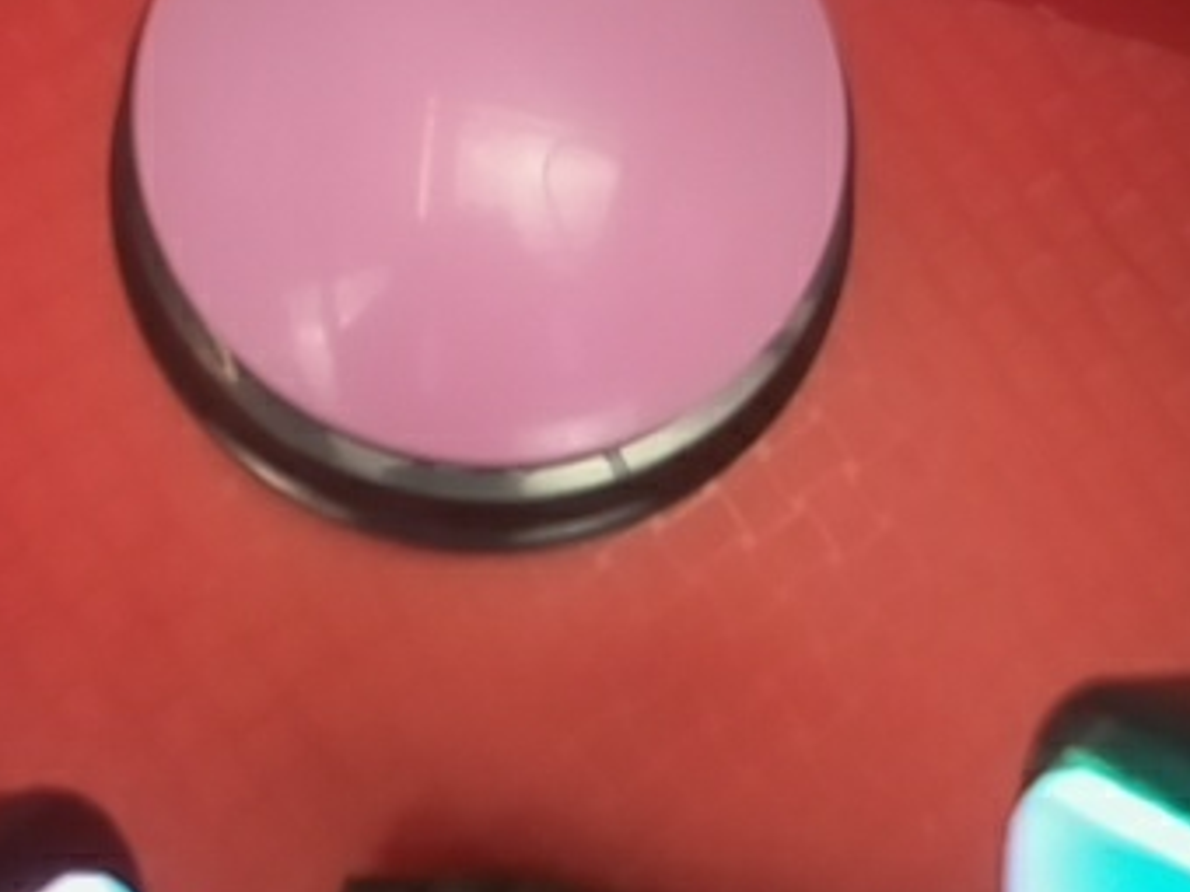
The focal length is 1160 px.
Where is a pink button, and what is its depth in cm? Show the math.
Pixel: (491, 134)
Endpoints: (130, 160), (845, 96)
Size in pixels = sqrt((845 - 130)**2 + (160 - 96)**2) = 718 px
Physical size ~ 6.8 cm
Depth = focal length * physical size / size in pixels = 1160 * 6.8 / 718 = 11.0 cm
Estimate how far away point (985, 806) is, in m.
0.144
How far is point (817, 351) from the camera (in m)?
0.132
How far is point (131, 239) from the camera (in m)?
0.115
